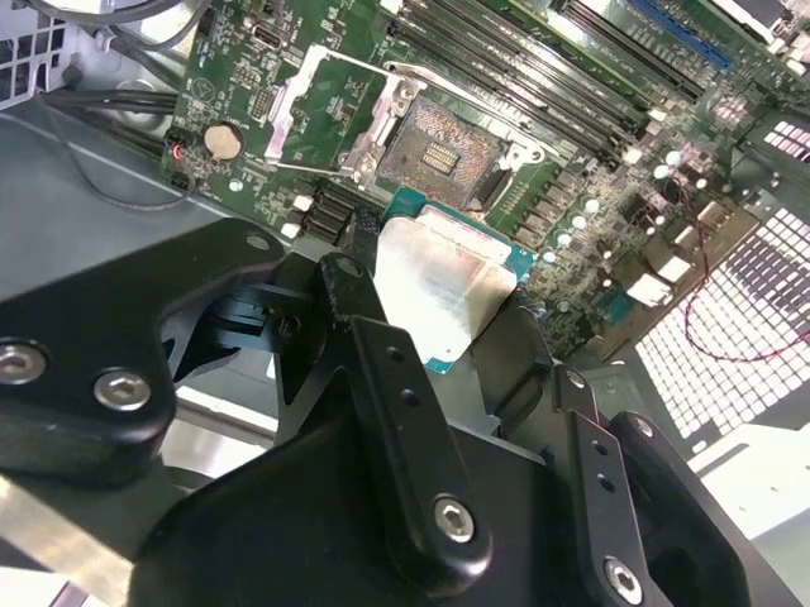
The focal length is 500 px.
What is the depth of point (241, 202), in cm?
30.9
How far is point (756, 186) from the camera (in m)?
0.278
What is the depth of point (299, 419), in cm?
9.7
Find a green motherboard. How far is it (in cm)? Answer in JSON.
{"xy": [577, 125], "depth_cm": 27.5}
